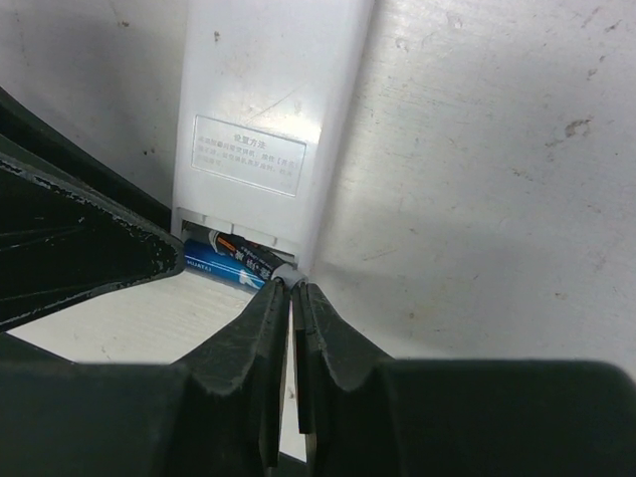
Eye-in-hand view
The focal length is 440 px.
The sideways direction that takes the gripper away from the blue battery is right.
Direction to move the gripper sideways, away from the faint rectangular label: right.
